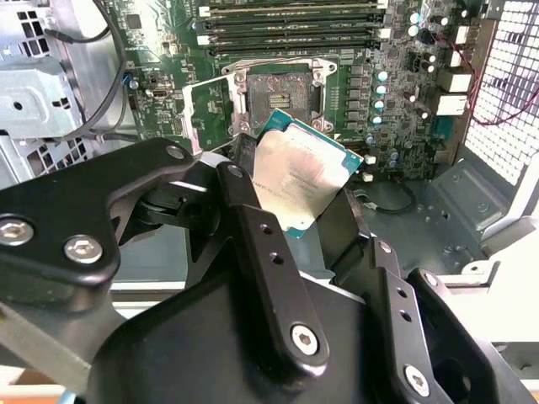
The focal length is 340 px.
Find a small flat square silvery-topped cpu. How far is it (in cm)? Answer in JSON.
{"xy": [303, 180], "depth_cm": 14.6}
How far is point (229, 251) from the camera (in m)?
0.09
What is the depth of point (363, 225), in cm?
13.1
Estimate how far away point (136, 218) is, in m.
0.10
